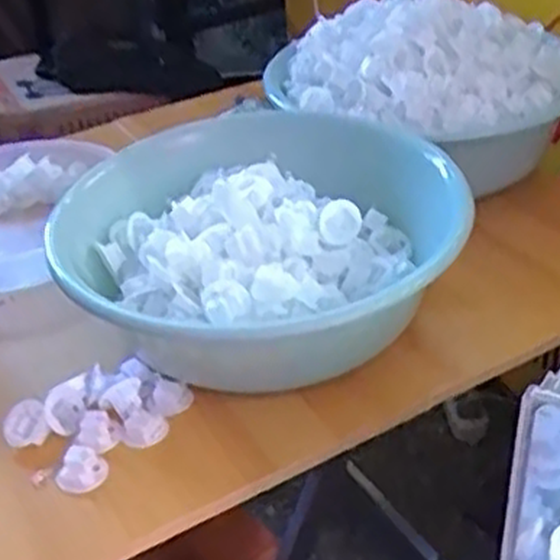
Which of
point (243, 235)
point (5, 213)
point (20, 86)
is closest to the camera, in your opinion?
point (243, 235)

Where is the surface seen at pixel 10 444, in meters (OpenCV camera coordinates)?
(-0.181, 0.111, 0.587)

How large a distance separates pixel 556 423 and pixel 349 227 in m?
0.264

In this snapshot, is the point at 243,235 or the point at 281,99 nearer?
the point at 243,235

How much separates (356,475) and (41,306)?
0.541m

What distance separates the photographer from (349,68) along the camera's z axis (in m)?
0.800

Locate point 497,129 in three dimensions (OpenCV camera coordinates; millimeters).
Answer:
(186, -128, 757)

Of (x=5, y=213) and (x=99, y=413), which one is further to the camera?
(x=5, y=213)

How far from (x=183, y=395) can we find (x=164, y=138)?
23.6 cm

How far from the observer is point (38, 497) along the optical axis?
561 millimetres

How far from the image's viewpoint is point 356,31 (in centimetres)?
84.5

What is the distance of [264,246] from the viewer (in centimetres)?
62.0

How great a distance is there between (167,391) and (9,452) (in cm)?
11.2

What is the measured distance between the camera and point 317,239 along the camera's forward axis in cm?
64.4

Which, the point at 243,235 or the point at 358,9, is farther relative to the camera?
the point at 358,9

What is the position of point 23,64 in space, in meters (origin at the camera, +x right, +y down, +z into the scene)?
(-0.387, -0.324, 1.366)

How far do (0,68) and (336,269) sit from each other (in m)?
0.925

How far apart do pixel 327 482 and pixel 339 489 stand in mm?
21

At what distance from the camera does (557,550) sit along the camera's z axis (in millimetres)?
407

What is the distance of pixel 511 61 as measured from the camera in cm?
78.3

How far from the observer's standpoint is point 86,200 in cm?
69.5

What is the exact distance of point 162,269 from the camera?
620 mm

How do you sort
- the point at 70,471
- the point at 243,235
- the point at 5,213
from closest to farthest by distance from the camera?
the point at 70,471, the point at 243,235, the point at 5,213
